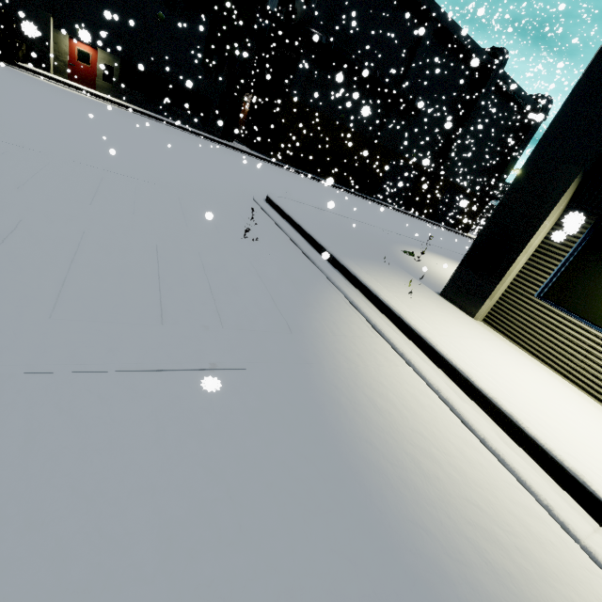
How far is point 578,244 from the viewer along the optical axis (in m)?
4.88

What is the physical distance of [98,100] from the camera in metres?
18.3

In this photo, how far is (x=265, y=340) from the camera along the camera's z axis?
10.5ft

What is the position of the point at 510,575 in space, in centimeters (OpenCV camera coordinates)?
(136, 179, 196)

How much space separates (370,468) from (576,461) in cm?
214

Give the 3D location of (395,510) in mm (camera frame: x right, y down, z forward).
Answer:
(644, 1426, 2051)

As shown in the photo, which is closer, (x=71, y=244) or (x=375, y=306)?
(x=71, y=244)

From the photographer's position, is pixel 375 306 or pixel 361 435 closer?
pixel 361 435

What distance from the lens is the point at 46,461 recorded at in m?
1.57

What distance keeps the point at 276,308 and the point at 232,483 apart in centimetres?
232

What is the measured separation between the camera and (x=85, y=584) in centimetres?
125

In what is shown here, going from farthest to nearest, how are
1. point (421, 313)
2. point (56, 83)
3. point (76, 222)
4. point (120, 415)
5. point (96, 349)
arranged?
point (56, 83) > point (421, 313) > point (76, 222) > point (96, 349) > point (120, 415)

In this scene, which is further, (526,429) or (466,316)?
(466,316)

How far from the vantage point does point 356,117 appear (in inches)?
1109

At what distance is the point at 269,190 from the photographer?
1238cm

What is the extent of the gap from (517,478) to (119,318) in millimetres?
3871

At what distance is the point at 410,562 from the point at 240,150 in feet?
84.7

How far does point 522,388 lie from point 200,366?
13.1ft

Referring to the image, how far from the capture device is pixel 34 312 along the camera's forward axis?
2387mm

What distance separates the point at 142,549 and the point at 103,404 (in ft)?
2.96

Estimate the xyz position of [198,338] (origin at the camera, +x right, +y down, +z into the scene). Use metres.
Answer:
(-0.97, 0.35, 2.85)

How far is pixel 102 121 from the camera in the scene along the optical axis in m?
11.8

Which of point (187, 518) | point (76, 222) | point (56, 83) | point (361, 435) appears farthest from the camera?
point (56, 83)
